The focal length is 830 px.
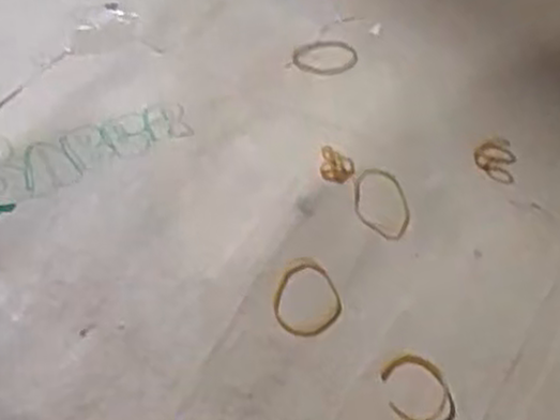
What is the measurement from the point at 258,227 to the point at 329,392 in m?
0.114

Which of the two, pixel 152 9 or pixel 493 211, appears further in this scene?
pixel 152 9

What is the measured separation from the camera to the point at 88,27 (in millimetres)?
623

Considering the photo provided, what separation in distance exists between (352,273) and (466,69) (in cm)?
18.4

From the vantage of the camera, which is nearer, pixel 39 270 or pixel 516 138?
pixel 39 270

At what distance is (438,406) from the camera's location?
42.2cm

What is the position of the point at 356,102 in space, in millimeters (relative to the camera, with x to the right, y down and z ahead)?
(52, -73, 568)

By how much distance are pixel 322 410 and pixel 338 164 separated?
16.9 cm

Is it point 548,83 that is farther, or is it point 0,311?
point 548,83

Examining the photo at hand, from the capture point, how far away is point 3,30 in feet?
2.060

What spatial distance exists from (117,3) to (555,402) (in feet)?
1.399

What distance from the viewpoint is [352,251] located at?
48.5cm

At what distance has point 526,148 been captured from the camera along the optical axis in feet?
1.759

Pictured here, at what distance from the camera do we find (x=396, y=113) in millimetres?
555

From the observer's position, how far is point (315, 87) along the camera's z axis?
585 millimetres

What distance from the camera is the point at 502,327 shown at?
44.8 cm

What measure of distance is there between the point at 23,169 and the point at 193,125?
0.373 ft

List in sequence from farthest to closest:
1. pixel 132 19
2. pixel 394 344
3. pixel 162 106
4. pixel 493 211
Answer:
pixel 132 19 > pixel 162 106 > pixel 493 211 > pixel 394 344

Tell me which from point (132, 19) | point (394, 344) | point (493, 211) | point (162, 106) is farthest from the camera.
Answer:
point (132, 19)

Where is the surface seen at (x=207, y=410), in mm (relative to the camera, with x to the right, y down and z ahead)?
(-37, 101, 415)

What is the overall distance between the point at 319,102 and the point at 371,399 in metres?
0.227

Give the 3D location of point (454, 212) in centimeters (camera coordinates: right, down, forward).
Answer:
(10.5, 0.2, 50.6)

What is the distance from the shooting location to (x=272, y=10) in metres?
0.629
